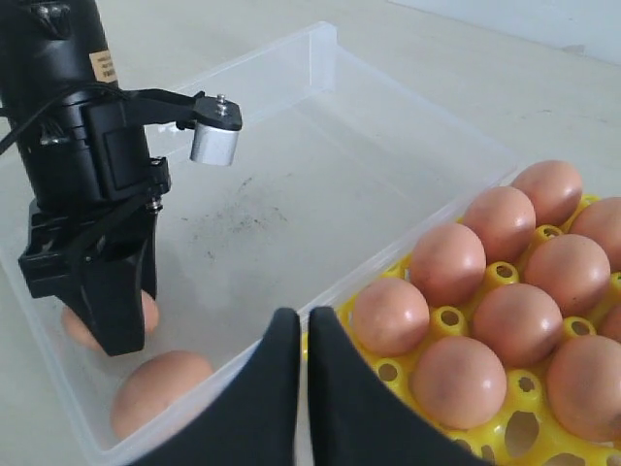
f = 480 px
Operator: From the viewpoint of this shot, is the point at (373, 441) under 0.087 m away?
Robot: yes
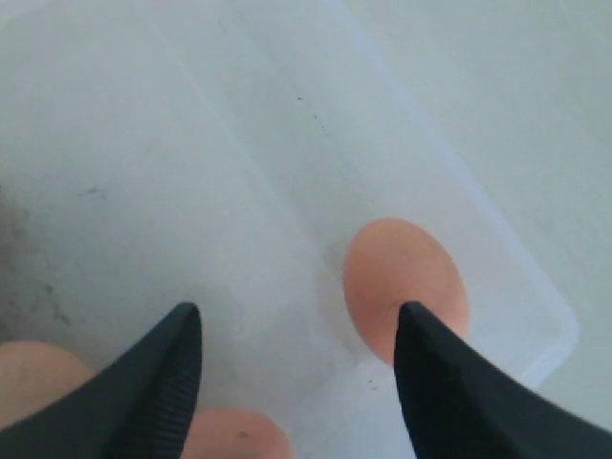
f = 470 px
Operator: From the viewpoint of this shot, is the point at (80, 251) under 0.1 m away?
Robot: no
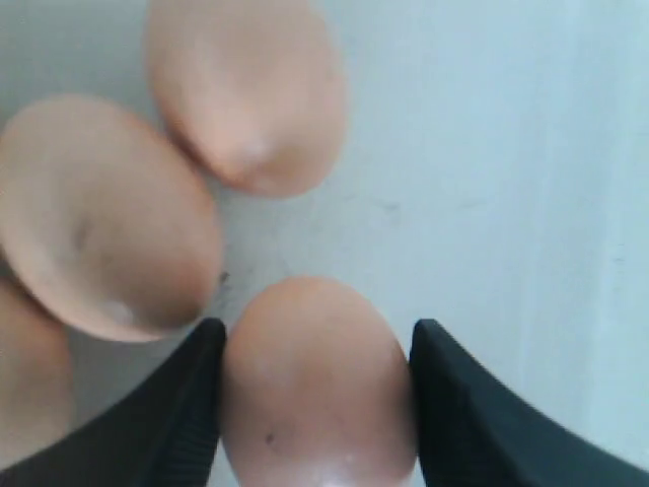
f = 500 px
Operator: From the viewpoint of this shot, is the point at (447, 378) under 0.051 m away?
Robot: no
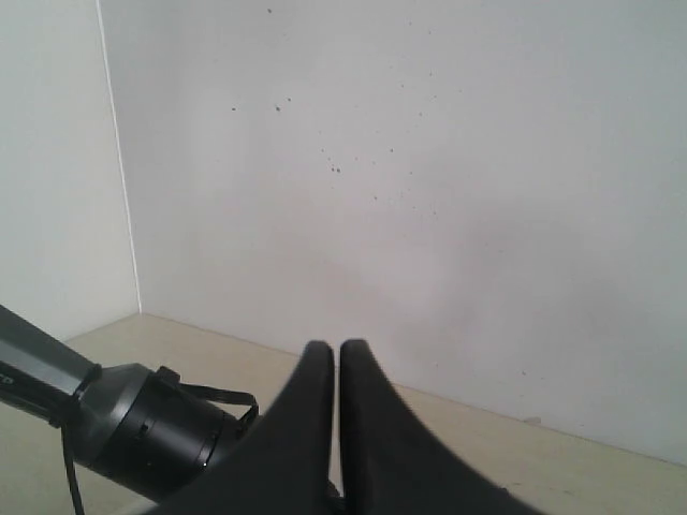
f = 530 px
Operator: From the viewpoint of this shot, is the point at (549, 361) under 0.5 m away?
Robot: no
